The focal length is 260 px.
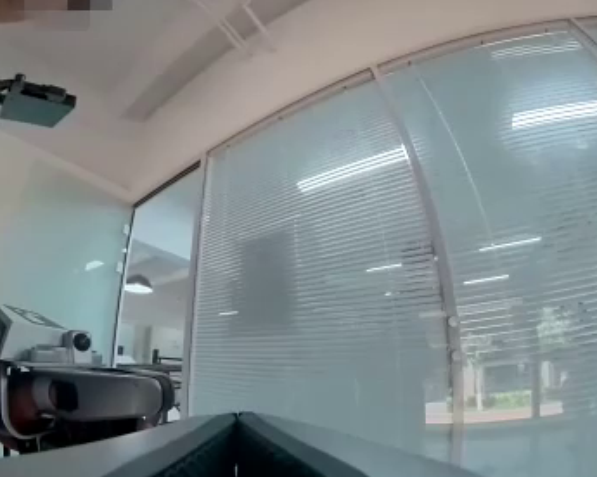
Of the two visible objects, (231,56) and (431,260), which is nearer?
(431,260)

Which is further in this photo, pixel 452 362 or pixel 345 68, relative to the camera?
pixel 345 68

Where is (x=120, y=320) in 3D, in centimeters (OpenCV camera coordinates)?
(-128.5, 56.5, 154.4)

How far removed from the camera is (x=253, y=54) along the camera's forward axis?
190.5cm

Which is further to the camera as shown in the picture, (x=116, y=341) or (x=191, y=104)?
(x=191, y=104)

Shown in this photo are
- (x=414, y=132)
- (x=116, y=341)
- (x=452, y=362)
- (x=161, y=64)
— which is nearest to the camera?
(x=452, y=362)

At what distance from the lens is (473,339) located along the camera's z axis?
655 mm

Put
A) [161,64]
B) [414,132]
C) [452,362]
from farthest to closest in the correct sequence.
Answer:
1. [161,64]
2. [414,132]
3. [452,362]

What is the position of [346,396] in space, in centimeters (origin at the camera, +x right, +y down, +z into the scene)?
(17.4, 50.0, 75.1)

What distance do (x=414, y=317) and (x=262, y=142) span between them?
1146 mm

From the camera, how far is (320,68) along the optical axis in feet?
4.704

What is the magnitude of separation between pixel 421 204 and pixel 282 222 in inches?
21.77

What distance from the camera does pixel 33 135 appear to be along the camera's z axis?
1.421 m

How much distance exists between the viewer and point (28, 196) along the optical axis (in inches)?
49.37

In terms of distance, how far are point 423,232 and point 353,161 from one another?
42.0 centimetres

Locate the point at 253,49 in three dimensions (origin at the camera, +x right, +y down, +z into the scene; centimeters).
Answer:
(-30.0, -155.5, 195.2)

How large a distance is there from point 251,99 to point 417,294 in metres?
1.509

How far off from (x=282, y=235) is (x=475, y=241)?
2.321ft

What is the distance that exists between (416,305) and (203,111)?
1959 mm

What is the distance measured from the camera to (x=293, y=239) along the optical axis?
109.3cm

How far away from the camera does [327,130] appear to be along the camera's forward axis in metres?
1.235

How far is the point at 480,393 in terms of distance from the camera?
58.3 cm

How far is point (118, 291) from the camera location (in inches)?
64.89
